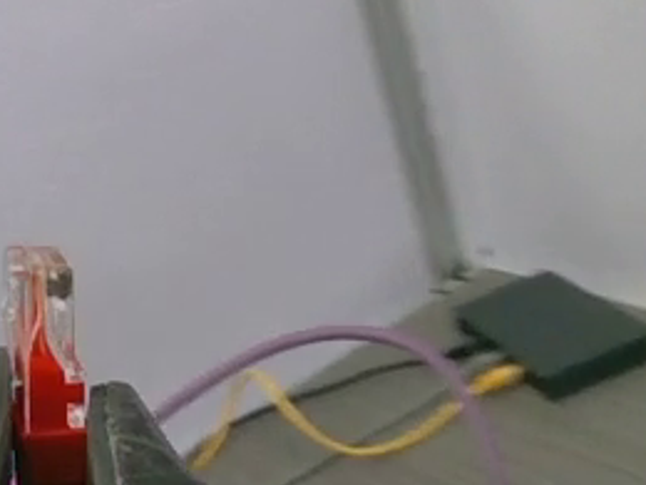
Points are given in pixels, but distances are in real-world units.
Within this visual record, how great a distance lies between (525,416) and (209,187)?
0.334m

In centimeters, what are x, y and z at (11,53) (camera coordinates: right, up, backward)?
(-25.6, 15.7, -85.8)

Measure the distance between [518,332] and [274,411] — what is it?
22.1cm

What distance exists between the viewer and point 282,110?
1.027m

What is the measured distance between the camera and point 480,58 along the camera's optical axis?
3.422 ft

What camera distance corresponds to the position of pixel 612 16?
35.93 inches

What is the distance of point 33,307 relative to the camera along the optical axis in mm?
137

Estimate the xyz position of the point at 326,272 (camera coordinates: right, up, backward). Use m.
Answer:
(-0.002, -0.030, -1.093)

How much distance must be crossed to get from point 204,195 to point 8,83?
0.715ft

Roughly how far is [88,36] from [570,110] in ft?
1.372

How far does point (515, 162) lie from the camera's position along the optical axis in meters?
1.074

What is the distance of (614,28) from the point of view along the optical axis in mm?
918

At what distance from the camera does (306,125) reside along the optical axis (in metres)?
1.048

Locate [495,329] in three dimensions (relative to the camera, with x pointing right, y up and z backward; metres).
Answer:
(0.142, -0.076, -0.988)

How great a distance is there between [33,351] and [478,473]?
29.54 inches

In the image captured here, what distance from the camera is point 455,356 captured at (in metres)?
1.004

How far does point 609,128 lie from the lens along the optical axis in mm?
971
